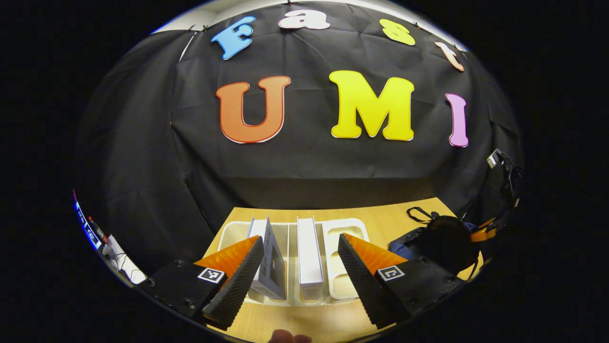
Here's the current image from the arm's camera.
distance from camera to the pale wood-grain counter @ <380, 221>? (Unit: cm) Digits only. 53.1
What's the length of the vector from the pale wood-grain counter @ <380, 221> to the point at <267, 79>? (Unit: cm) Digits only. 74.0
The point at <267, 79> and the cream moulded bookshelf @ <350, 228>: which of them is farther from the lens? point at <267, 79>
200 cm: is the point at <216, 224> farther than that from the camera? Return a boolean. False
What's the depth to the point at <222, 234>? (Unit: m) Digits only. 0.300
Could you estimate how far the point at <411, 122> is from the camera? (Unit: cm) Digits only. 45.2
